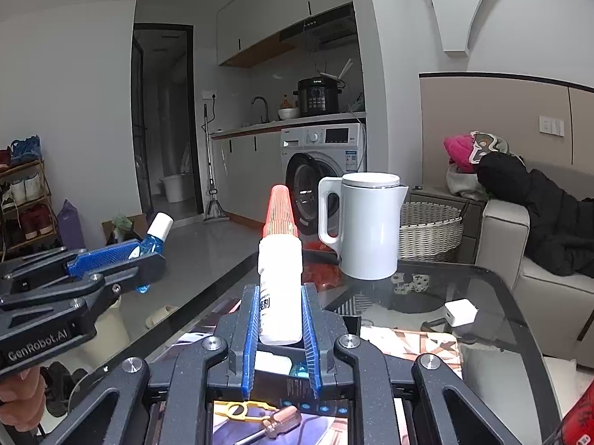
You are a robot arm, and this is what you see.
Turn this picture upside down. Is the white glue bottle @ <280, 299> then on the left or right of the blue bottle @ <156, 235>? left
If you scanned the image starting at its right edge, which would you reach last, the blue bottle @ <156, 235> or the white glue bottle @ <280, 299>? the blue bottle
Is the sign of range_to(the blue bottle @ <156, 235>) minus range_to(the white glue bottle @ <280, 299>) negative or positive? positive
A time-of-flight sensor at the camera times light round trips. Which gives the shorter round trip: the white glue bottle @ <280, 299> or the blue bottle @ <156, 235>? the white glue bottle
